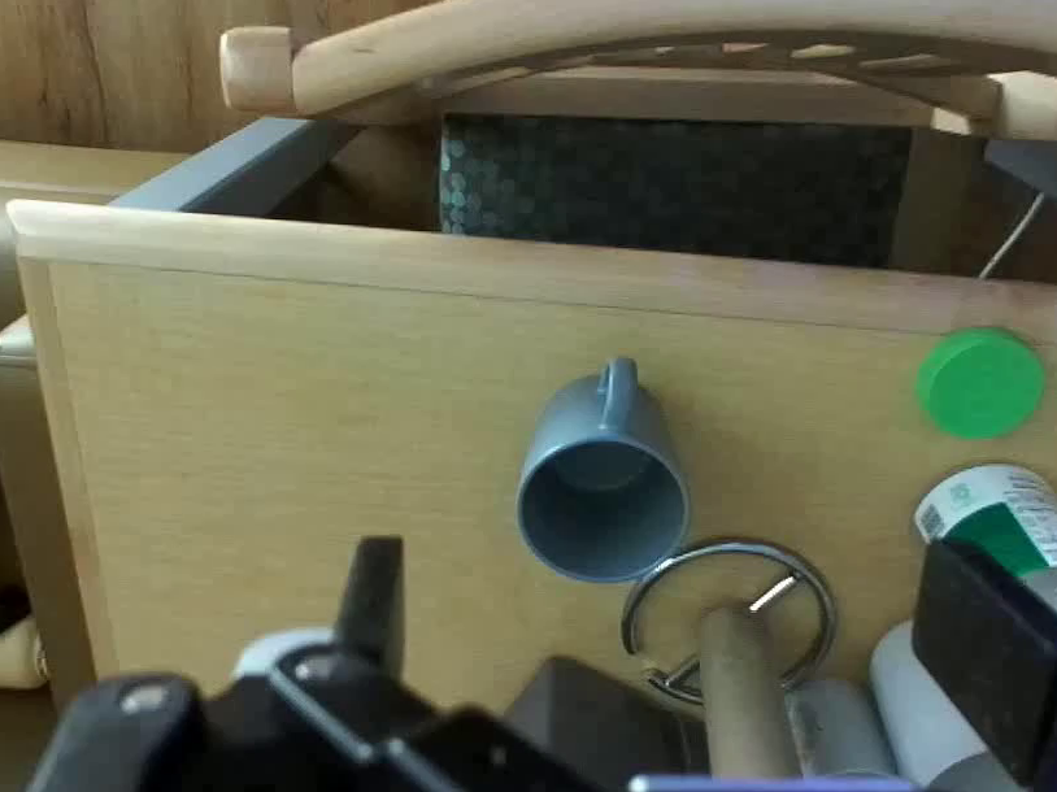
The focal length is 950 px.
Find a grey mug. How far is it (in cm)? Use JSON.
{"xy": [603, 488], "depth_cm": 56.1}
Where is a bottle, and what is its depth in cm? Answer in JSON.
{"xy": [1012, 508], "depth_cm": 49.8}
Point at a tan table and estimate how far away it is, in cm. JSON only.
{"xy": [290, 425], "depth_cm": 57.3}
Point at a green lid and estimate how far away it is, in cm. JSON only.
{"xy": [981, 383], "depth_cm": 50.8}
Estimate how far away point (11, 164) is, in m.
1.04
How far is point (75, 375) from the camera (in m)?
0.57
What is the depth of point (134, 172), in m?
1.03
